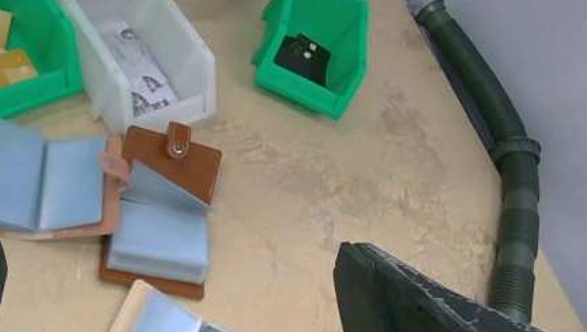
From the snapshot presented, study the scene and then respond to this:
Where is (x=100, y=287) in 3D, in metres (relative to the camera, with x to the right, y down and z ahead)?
(-0.173, 0.109, 0.506)

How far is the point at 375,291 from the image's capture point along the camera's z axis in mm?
121

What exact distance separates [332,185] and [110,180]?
292 millimetres

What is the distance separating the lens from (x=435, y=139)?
0.866 metres

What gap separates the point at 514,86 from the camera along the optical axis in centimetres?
94.7

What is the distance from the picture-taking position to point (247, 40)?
76.9 cm

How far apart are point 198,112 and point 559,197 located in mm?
563

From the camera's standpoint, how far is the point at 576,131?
2.882 feet

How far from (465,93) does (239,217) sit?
49.9 cm

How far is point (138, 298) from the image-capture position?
51.3 centimetres

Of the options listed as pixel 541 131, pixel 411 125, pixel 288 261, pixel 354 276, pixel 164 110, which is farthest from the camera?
pixel 541 131

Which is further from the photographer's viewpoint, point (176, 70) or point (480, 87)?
point (480, 87)

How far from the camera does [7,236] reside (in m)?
0.481

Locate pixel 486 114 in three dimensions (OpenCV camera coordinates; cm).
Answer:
(28.4, -7.7, 93.7)

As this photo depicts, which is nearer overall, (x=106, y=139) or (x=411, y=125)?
(x=106, y=139)

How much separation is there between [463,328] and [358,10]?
74.7 centimetres

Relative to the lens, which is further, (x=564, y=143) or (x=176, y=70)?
(x=564, y=143)

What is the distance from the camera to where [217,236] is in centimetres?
60.0

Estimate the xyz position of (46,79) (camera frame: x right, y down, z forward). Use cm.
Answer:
(-23.3, -8.2, 52.5)

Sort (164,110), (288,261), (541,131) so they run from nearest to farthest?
(164,110) → (288,261) → (541,131)

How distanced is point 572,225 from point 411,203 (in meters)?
0.268

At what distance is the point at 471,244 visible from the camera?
0.796 metres

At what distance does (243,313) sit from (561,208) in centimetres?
54.3
